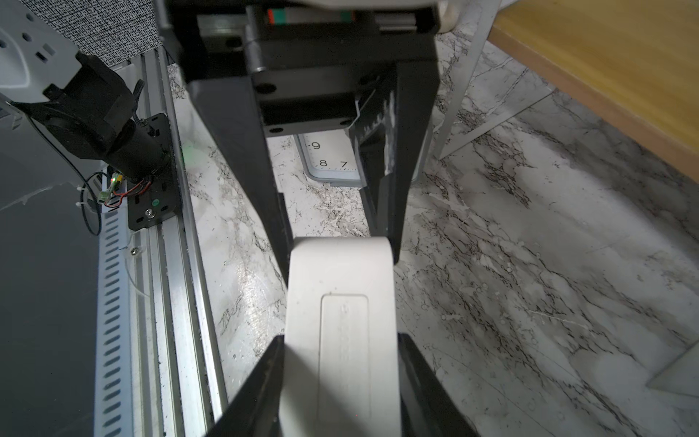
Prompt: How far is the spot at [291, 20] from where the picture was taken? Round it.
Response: 0.08 meters

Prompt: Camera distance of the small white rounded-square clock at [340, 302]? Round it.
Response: 0.09 meters

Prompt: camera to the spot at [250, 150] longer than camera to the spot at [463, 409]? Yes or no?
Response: no

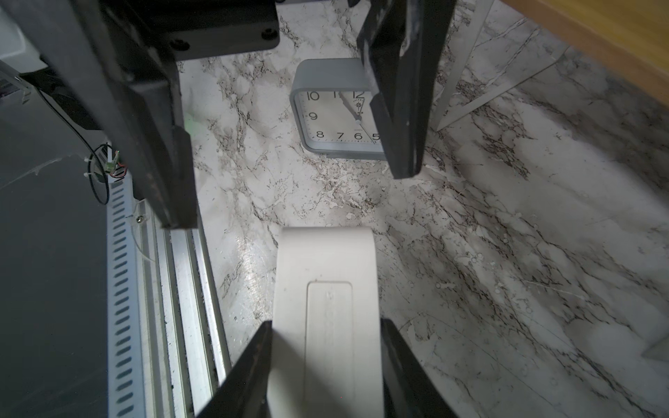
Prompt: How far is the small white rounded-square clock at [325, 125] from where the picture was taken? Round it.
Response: 0.29 meters

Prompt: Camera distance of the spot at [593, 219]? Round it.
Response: 0.25 meters

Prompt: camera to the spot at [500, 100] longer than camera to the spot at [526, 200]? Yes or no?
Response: yes

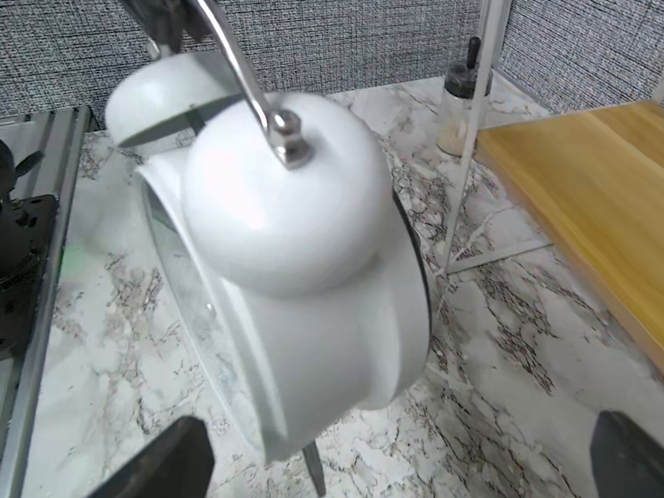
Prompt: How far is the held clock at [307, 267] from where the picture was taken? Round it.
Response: 0.09 meters

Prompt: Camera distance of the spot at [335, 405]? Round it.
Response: 0.12 meters

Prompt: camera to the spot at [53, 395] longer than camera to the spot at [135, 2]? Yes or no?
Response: yes

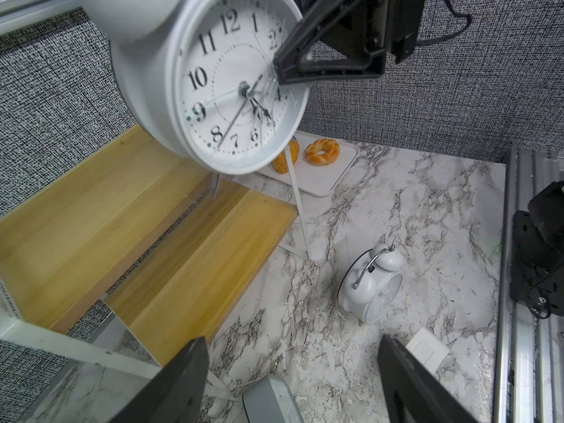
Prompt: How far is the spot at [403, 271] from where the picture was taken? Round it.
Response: 0.47 meters

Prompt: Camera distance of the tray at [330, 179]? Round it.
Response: 0.66 meters

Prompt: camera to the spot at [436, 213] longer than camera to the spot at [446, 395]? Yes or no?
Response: yes

